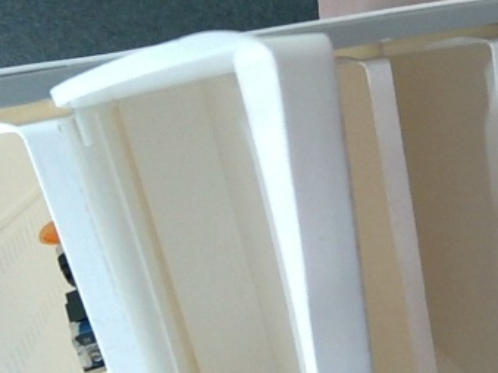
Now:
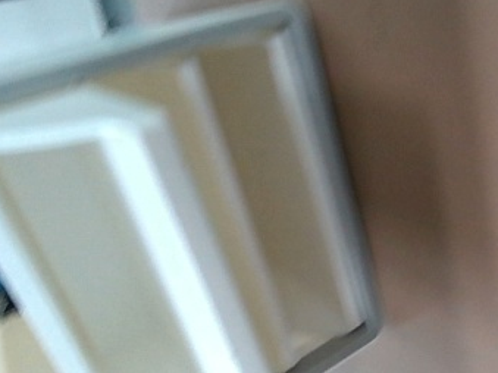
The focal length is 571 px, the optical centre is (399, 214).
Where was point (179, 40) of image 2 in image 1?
[374, 26]
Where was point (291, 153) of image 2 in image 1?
[489, 200]
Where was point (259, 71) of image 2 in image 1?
[466, 85]
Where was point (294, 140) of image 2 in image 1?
[497, 183]
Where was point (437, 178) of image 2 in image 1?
out of view
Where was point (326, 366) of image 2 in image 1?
out of view
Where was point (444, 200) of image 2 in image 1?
out of view
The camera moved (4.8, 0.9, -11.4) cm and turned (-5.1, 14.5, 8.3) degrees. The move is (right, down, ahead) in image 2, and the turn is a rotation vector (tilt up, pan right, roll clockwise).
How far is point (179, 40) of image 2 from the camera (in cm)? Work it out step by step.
In image 1: (374, 26)
Lens distortion: small
Corrected for the turn = (374, 26) rotated by (5.1, -14.5, -8.3) degrees = (187, -27)
Disparity in y = -27 − 40 = -67 px
Pixels from centre = -27 − 214 = -241 px
Depth = (focal length × move down − pixels from centre × move ahead) ÷ disparity = (571 × 0.9 − (-241) × (-11.4)) ÷ (-67) = (513.9 − 2747.4) ÷ (-67) = -2233.5 ÷ (-67) = 33.3 cm
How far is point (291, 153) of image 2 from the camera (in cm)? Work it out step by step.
In image 1: (489, 200)
Lens distortion: small
Corrected for the turn = (489, 200) rotated by (5.1, -14.5, -8.3) degrees = (337, 147)
Disparity in x = 337 − 291 = 46 px
Pixels from centre = 337 − 399 = -62 px
Depth = (focal length × move right − pixels from centre × move ahead) ÷ disparity = (571 × 4.8 − (-62) × (-11.4)) ÷ 46 = (2740.8 − 706.8) ÷ 46 = 2034 ÷ 46 = 44.2 cm
